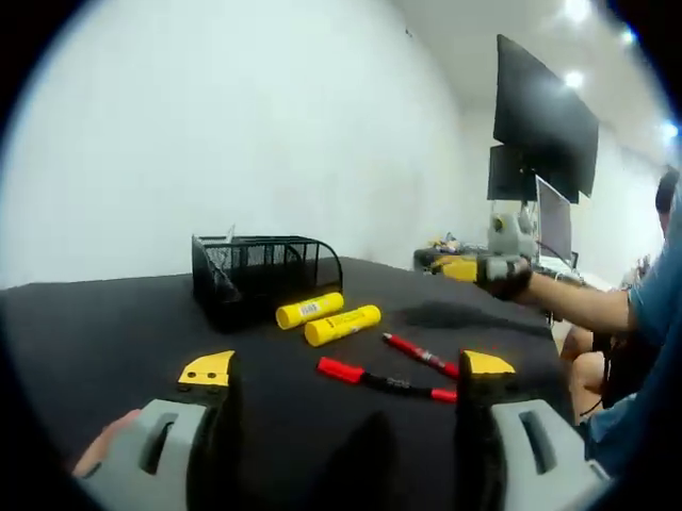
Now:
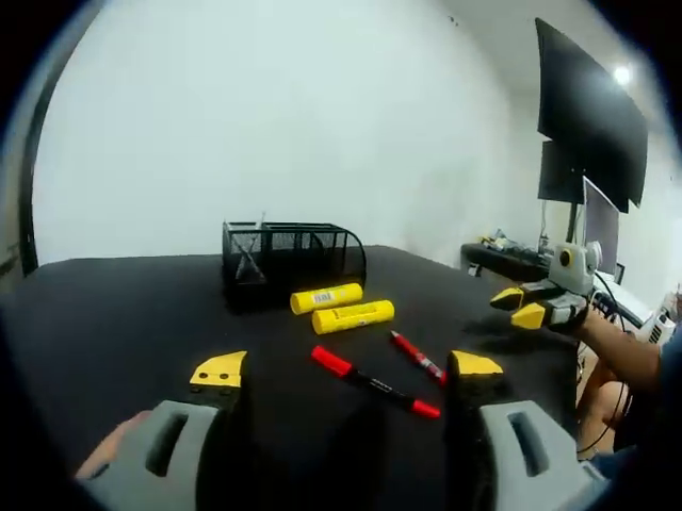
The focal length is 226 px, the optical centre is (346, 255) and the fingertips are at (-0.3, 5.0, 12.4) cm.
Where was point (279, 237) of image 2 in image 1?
[253, 251]
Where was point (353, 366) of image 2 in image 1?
[365, 371]
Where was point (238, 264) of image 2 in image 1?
[213, 281]
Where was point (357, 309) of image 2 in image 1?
[347, 316]
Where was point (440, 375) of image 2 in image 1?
[444, 365]
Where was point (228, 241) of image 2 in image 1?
[203, 255]
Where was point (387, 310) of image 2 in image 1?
[373, 314]
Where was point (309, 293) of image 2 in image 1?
[295, 305]
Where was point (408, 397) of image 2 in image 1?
[429, 389]
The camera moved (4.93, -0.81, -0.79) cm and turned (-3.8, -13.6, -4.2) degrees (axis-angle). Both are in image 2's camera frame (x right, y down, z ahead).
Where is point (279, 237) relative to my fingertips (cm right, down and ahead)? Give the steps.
Match in image 1: (253, 251)
Lens distortion: too large to triangulate
Depth ≈ 35.7 cm
Right of the camera ≈ -10.9 cm
Down from the camera ≈ -2.8 cm
From the fingertips = (right, down, depth) − fingertips = (-10.9, -2.8, 35.7) − (-0.3, 5.0, 12.4) = (-10.6, -7.8, 23.3) cm
Would the fingertips close on that exact spot? no
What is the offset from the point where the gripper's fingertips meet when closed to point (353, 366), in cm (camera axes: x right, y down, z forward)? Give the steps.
Match in image 1: (365, 371)
Lens distortion: small
Without the rotation = (365, 371) rotated by (3.8, 13.6, 4.2) degrees = (411, 360)
Shift in x = 411 − 353 = 58 px
Pixels from centre = 411 − 346 = 65 px
Depth = (focal length × move right − pixels from centre × move ahead) / shift = (226 × 4.93 − 65 × (-0.79)) / 58 = (1114.18 − (-51.35)) / 58 = 1165.53 / 58 = 20.1 cm
Right of the camera ≈ 0.7 cm
Down from the camera ≈ 11.0 cm
From the fingertips = (right, down, depth) − fingertips = (0.7, 11.0, 20.1) − (-0.3, 5.0, 12.4) = (1.0, 6.0, 7.7) cm
Would the fingertips close on that exact spot? no
